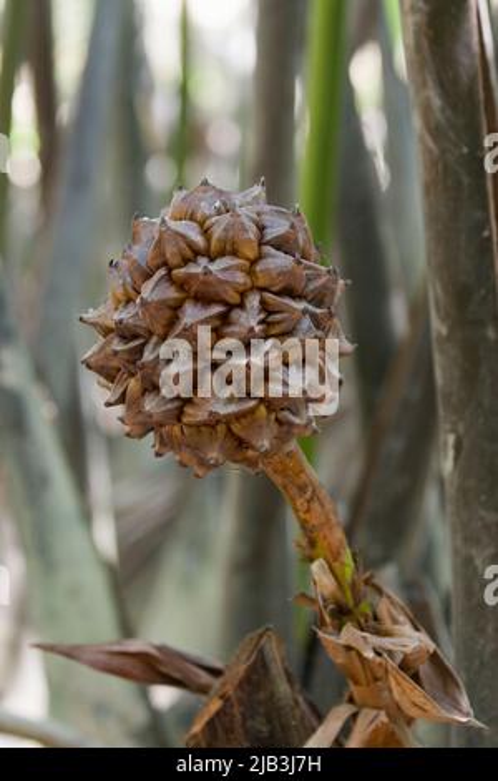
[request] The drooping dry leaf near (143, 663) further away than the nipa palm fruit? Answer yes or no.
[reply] Yes.
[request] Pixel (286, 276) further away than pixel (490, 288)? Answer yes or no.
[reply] No.
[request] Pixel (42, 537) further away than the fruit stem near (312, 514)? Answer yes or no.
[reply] Yes.
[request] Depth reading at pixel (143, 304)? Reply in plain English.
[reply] Along the camera's viewing axis, pixel (143, 304) is 1.65 meters out.
